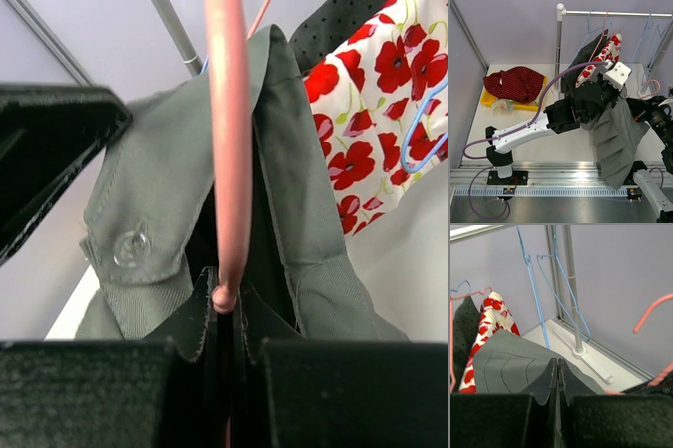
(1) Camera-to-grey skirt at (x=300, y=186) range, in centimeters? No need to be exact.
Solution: 20 cm.
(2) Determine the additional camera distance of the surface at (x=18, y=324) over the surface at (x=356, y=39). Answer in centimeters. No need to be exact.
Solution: 48 cm.
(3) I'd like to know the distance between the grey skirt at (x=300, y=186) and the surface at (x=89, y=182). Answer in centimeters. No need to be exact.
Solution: 90 cm.
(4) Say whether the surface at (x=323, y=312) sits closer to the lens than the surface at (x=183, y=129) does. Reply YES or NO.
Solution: NO.
